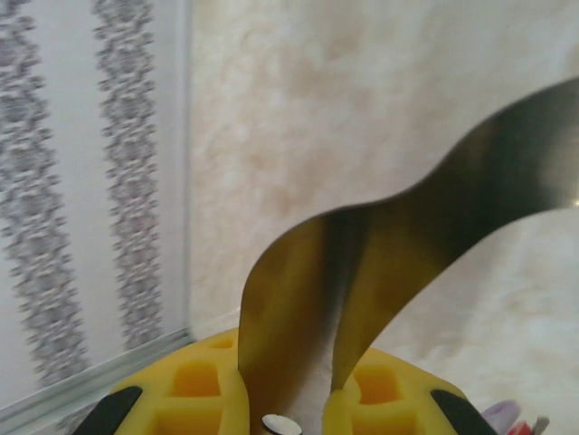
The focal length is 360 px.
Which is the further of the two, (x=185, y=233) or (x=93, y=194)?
(x=185, y=233)

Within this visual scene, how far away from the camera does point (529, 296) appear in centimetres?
23.7

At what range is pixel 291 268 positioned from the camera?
7.1cm

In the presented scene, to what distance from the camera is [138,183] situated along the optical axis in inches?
21.17

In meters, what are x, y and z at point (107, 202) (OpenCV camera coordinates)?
(-0.258, -0.026, 0.518)

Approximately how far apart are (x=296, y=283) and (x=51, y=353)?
2.091 feet

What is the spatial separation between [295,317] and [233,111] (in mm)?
393

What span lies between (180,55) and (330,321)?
0.512 meters

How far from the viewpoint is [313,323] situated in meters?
0.073

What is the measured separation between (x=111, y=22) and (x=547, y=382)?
1.840 feet

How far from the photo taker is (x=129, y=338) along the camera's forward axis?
2.113 ft

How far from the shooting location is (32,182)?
444 mm

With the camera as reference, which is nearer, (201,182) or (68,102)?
(68,102)

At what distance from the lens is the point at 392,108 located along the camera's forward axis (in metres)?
0.281

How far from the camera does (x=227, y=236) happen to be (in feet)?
1.646

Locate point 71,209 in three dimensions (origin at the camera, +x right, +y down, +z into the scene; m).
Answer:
(-0.293, -0.015, 0.488)

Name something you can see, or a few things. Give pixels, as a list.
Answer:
- keyring (362,263)

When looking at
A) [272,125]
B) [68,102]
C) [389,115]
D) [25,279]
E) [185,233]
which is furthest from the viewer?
[185,233]
